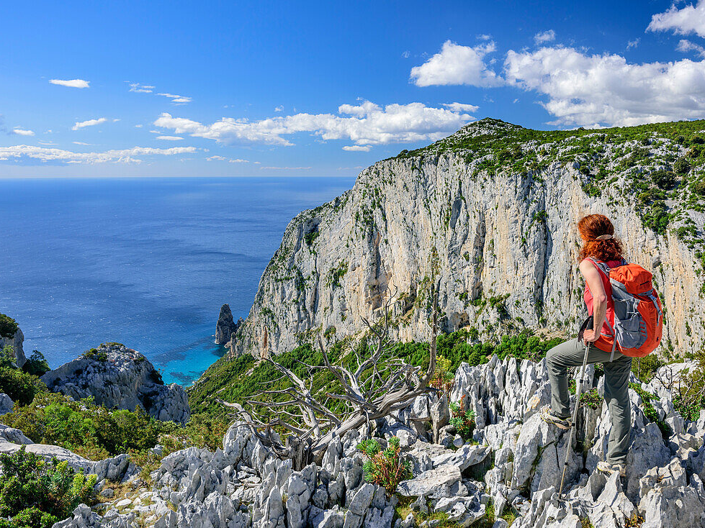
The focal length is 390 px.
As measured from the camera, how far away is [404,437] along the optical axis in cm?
905

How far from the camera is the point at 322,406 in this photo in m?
9.52

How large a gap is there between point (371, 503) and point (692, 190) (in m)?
33.0

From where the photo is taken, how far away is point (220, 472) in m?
9.14

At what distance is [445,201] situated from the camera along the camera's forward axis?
160ft

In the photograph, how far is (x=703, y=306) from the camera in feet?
77.9

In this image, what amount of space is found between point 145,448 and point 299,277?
191 ft

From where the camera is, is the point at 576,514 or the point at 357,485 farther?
the point at 357,485

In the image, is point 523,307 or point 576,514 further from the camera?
point 523,307

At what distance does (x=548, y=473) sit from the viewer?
7.03 meters

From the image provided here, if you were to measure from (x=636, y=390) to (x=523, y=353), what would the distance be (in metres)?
29.7

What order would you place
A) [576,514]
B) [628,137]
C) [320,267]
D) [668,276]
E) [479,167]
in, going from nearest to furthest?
[576,514]
[668,276]
[628,137]
[479,167]
[320,267]

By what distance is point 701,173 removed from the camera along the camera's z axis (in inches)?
1086

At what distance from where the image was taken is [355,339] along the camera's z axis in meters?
60.2

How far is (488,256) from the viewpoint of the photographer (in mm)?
43266

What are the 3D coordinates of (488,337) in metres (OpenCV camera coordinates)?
(14.68, 7.95, 41.36)

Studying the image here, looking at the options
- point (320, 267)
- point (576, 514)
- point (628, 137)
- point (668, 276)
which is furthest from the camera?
point (320, 267)

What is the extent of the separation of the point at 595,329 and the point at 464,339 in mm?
40376

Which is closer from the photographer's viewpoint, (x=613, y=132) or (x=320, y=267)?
(x=613, y=132)

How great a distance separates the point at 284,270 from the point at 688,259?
6236 centimetres

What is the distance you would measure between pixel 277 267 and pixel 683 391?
69.4 m

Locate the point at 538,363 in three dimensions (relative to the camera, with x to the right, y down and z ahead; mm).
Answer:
(4225, 2266, 8680)

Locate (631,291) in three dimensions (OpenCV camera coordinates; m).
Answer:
(4.09, 0.41, 5.55)
